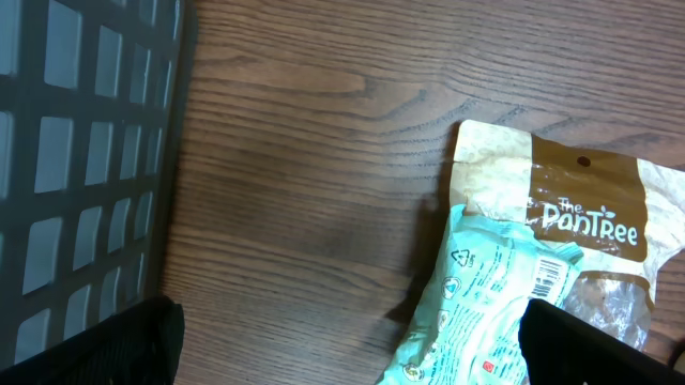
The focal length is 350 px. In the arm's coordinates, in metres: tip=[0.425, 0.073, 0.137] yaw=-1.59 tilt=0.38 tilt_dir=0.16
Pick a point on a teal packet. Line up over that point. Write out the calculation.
Teal packet: at (498, 268)
Where the gripper would land: (356, 225)
Offset right in the image: about 0.075 m
Offset up in the image: about -0.012 m
Image right, in the arm's axes = (cos(yaw), sin(yaw)) = (cos(-1.59), sin(-1.59)) = (-0.019, -1.000)
Image up, in the arm's axes = (-sin(yaw), cos(yaw)) = (1.000, -0.019)
Move = offset right * image right + offset up * image up = 0.075 * (-0.019, -1.000) + (-0.012) * (1.000, -0.019) = (-0.013, -0.075) m
New position = tip + move = (0.425, 0.073) + (-0.013, -0.075) = (0.412, -0.002) m
Length of the move = sqrt((-0.013)^2 + (-0.075)^2) = 0.076 m
Lined up to begin with (within 0.02 m)? 0.076 >= 0.02, so no
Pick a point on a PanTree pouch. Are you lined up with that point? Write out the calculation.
PanTree pouch: at (595, 198)
Where the gripper would land: (356, 225)
Offset right in the image: about 0.137 m
Offset up in the image: about 0.025 m
Image right, in the arm's axes = (cos(yaw), sin(yaw)) = (cos(-1.59), sin(-1.59)) = (-0.019, -1.000)
Image up, in the arm's axes = (-sin(yaw), cos(yaw)) = (1.000, -0.019)
Move = offset right * image right + offset up * image up = 0.137 * (-0.019, -1.000) + 0.025 * (1.000, -0.019) = (0.022, -0.137) m
New position = tip + move = (0.425, 0.073) + (0.022, -0.137) = (0.447, -0.064) m
Length of the move = sqrt(0.022^2 + (-0.137)^2) = 0.139 m
Lined up (within 0.02 m)? 0.139 >= 0.02, so no
